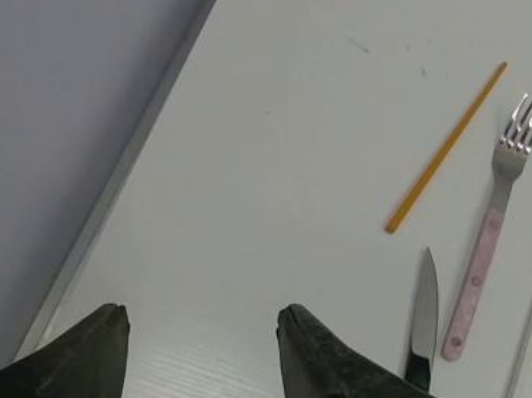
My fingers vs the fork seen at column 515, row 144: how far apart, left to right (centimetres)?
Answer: 23 cm to the right.
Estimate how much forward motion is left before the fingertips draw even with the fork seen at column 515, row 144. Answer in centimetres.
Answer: 25 cm.
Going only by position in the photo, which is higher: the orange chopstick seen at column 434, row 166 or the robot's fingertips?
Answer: The orange chopstick seen at column 434, row 166.
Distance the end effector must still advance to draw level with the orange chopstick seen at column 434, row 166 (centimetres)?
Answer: 23 cm.
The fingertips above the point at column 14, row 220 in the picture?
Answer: No.
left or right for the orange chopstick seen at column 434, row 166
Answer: Right.
